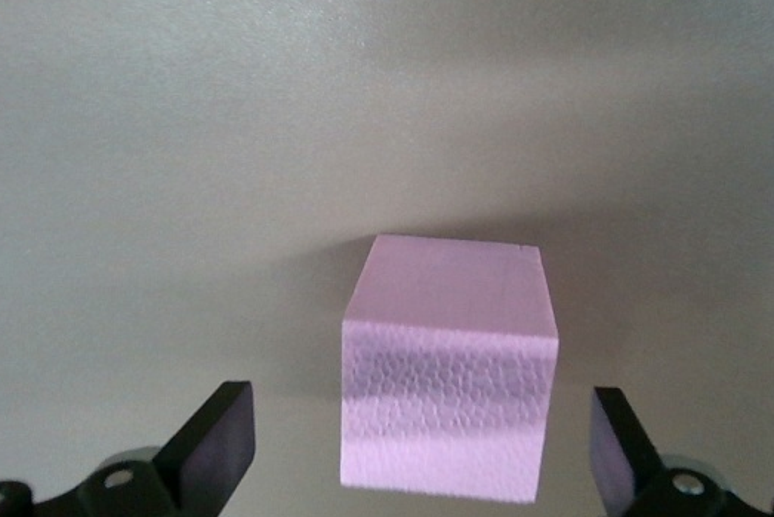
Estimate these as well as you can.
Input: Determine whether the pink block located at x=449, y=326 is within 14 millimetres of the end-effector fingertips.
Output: no
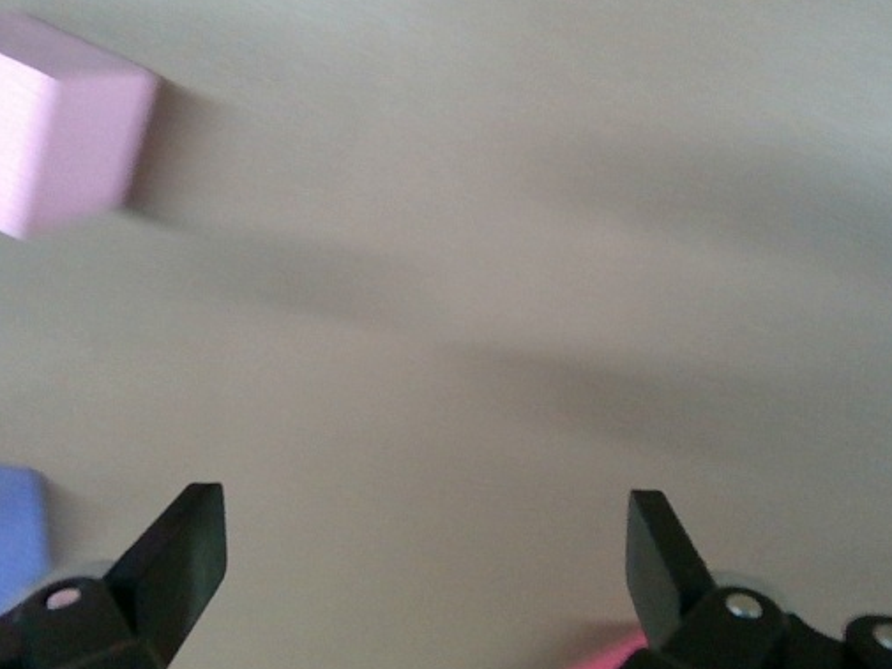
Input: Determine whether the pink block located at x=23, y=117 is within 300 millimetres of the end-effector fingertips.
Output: yes
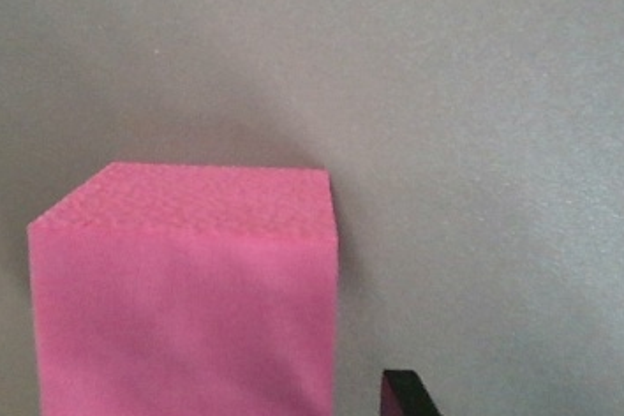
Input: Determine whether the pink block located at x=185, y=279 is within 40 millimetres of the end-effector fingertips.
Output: no
